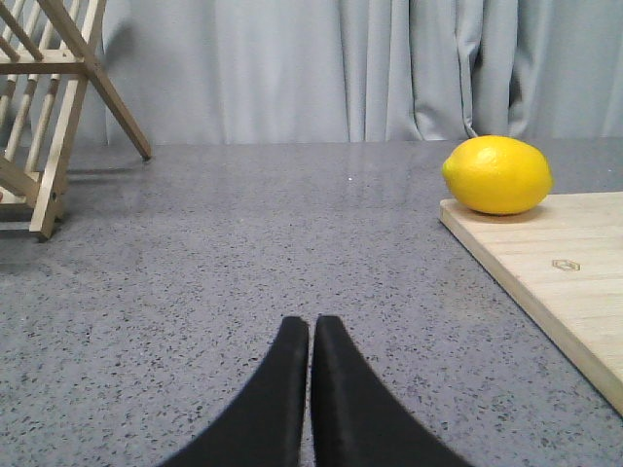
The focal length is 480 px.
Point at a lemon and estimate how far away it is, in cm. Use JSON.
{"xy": [496, 173], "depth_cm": 37.0}
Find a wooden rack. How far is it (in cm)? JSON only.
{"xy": [49, 107], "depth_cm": 48.1}
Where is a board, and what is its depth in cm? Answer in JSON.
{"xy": [559, 282], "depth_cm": 30.0}
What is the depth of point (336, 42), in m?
0.710
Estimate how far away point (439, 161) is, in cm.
63.7
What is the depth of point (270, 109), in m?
0.744
